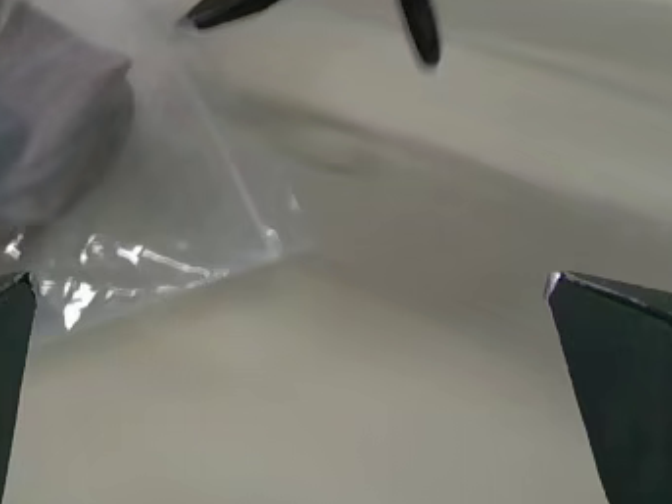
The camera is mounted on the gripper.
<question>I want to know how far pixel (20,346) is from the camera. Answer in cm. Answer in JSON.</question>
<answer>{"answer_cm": 9.1}</answer>
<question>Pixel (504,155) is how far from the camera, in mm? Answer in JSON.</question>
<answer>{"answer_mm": 337}</answer>
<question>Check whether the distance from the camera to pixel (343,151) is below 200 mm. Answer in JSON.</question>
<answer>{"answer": false}</answer>
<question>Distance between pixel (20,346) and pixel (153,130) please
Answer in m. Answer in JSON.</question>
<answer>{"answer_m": 0.243}</answer>
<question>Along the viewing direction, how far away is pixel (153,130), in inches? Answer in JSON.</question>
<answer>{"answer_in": 12.7}</answer>
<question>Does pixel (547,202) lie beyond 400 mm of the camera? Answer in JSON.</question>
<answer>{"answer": false}</answer>
